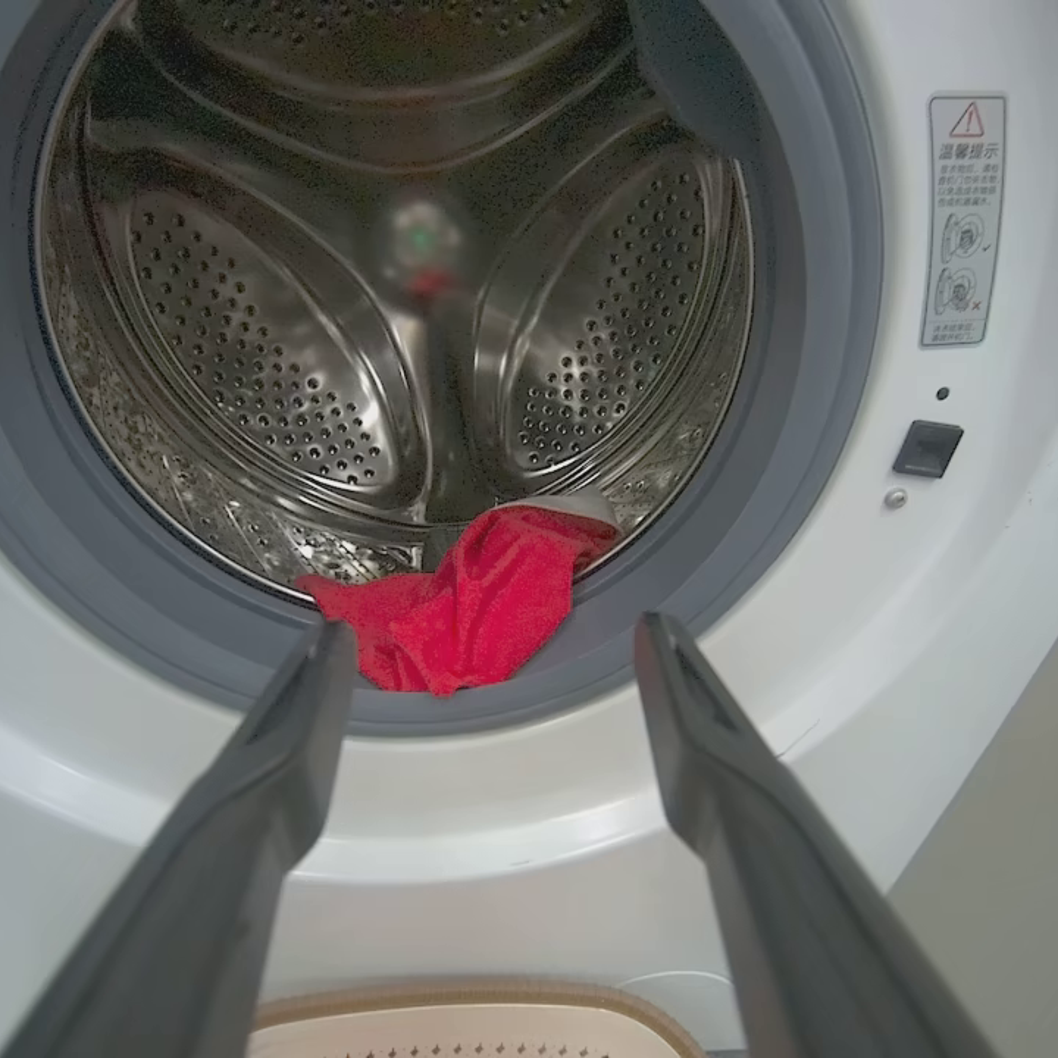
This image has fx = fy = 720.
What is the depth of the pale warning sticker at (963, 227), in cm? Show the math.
Actual span ~ 7.9 cm
Edges: (959, 347), (968, 94)
Apparent span = sqrt((968 - 959)**2 + (347 - 94)**2) = 253 px
Distance from the camera = focal length * actual span / apparent span = 720 * 7.9 / 253 = 22.5 cm
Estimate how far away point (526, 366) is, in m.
0.591
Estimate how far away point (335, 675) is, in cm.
9.3
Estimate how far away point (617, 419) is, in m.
0.631
